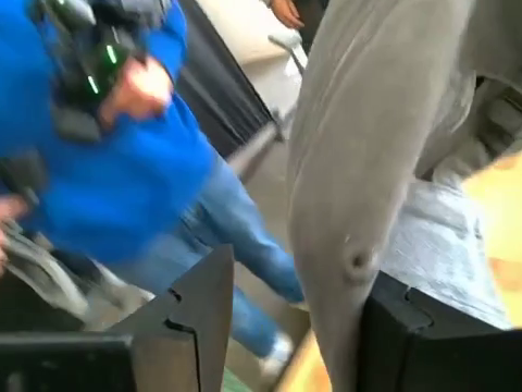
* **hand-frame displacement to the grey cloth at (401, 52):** 0.02m right, 0.06m up and 0.02m back
